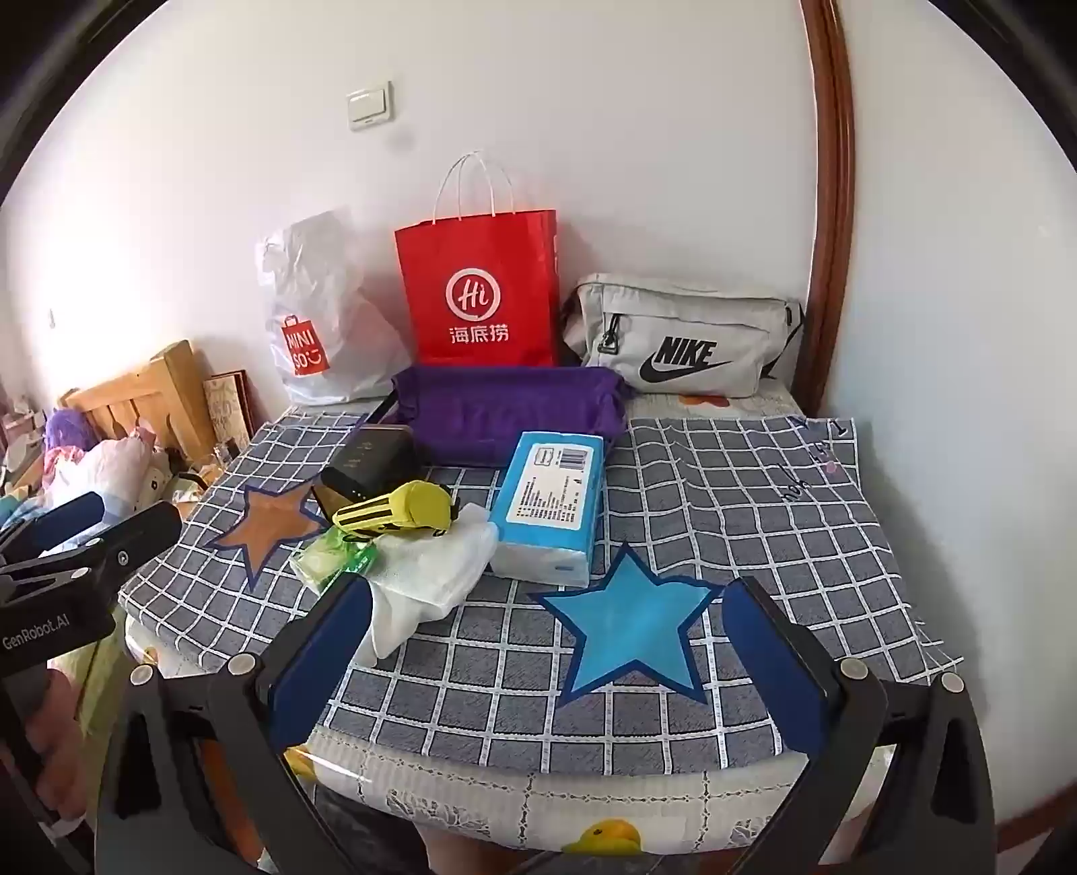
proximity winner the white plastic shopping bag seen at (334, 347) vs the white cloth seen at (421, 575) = white cloth
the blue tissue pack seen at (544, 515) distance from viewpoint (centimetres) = 35
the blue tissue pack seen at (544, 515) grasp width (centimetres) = 9
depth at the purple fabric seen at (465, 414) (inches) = 23
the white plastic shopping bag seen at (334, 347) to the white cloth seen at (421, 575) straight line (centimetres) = 43
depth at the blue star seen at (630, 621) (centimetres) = 32
